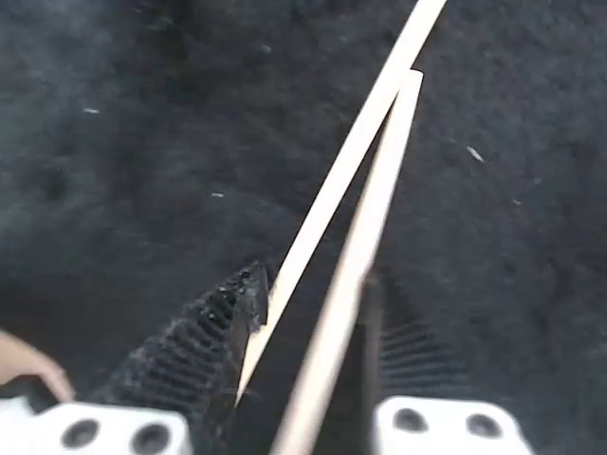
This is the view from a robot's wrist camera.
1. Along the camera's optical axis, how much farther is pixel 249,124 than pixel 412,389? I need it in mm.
32
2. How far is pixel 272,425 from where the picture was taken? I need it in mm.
133
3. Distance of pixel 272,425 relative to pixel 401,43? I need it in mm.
116
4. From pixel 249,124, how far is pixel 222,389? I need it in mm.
68
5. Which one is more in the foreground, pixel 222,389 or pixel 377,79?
pixel 222,389
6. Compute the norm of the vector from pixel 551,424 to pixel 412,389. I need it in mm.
79
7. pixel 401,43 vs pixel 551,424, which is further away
pixel 551,424
